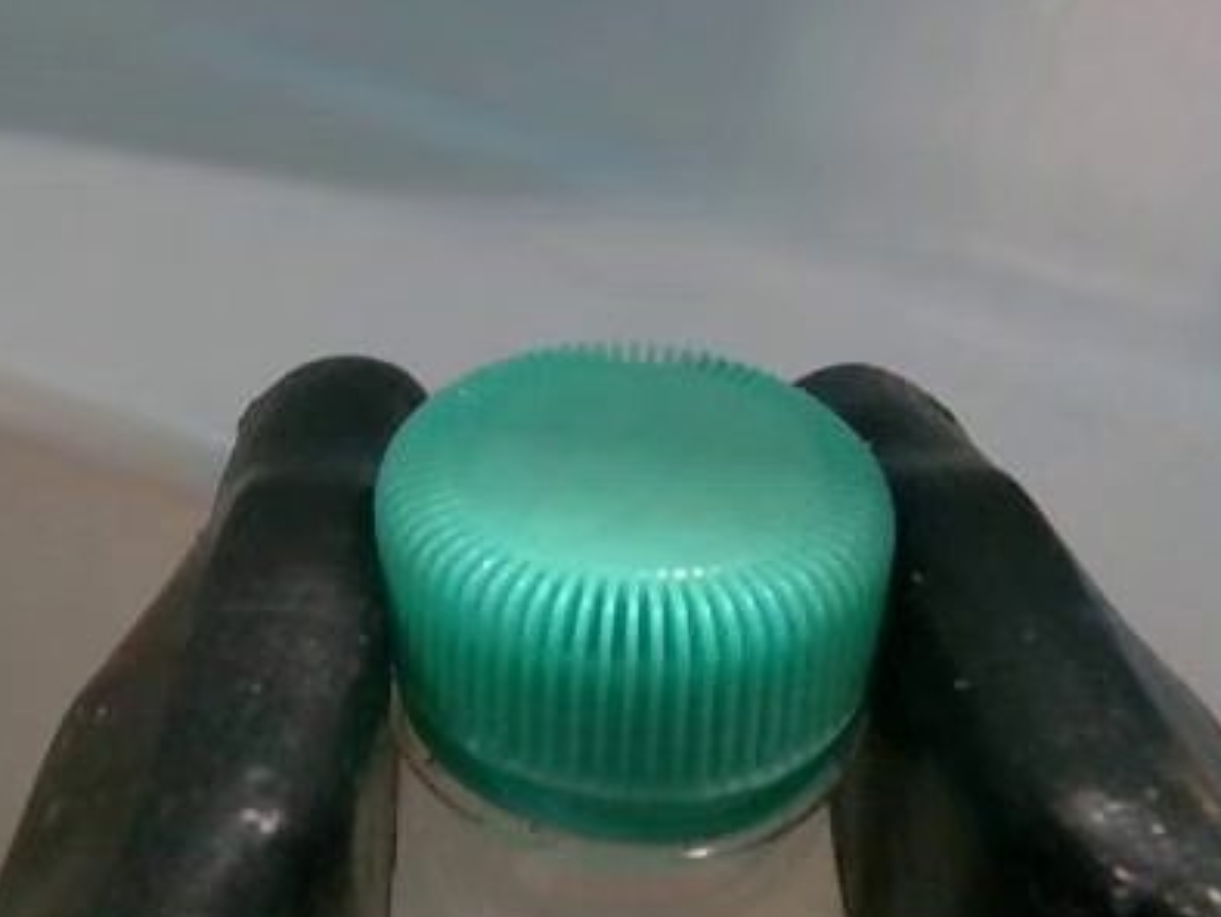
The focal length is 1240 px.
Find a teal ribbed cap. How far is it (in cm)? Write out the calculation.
Location: (636, 540)
Edges: (392, 594), (884, 594)
Apparent span = 884 − 392 = 492 px
True span ≈ 2.7 cm
Distance = focal length × true span ÷ apparent span = 1240 × 2.7 ÷ 492 = 6.8 cm
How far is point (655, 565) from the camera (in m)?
0.066
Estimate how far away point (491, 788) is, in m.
0.069
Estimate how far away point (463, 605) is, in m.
0.066
